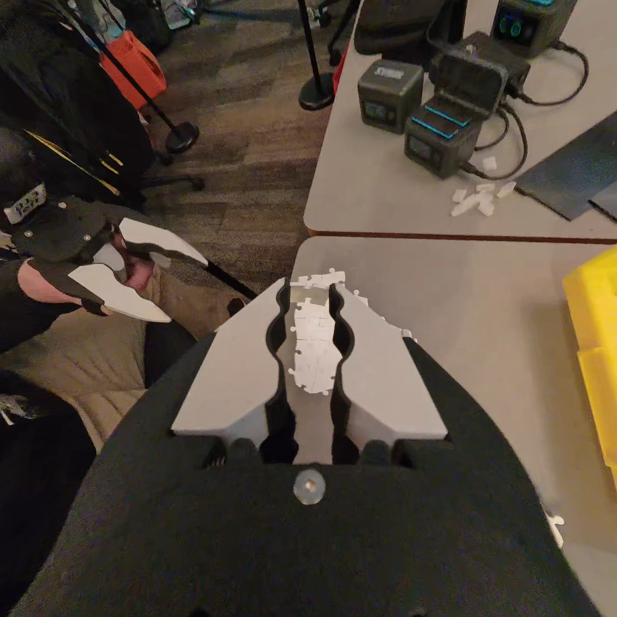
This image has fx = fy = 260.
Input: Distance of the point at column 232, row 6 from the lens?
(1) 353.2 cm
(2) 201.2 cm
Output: 2
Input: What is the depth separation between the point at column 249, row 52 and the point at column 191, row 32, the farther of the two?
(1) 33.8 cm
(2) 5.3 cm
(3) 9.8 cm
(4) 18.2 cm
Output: 1
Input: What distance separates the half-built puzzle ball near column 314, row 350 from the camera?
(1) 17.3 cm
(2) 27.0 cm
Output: 2
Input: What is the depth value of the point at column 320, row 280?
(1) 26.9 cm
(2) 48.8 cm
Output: 1
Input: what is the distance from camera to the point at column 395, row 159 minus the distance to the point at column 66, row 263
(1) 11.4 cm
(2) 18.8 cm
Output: 1
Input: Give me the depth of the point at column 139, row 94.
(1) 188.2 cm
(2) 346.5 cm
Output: 1
